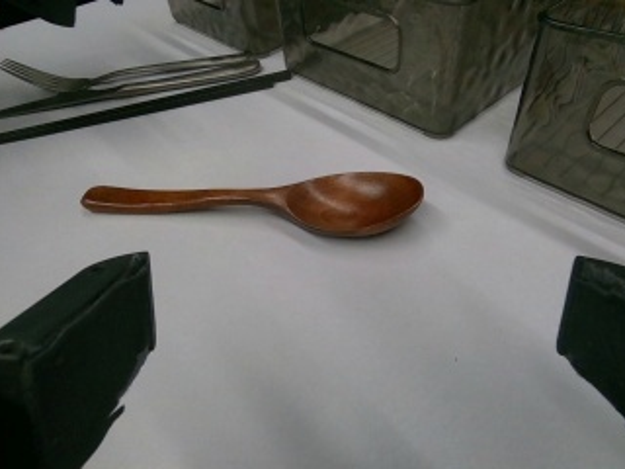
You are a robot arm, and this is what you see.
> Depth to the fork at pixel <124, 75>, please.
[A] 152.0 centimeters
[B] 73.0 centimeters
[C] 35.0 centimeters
C
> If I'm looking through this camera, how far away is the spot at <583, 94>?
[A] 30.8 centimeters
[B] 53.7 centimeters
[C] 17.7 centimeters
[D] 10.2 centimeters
C
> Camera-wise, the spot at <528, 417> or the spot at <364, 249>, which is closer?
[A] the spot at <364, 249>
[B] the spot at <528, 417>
B
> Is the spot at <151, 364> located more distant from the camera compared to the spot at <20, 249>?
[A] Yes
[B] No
B
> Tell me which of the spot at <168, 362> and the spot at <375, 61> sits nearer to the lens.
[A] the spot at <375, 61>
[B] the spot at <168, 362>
B
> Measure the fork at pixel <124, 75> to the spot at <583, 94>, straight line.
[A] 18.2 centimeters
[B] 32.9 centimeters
B
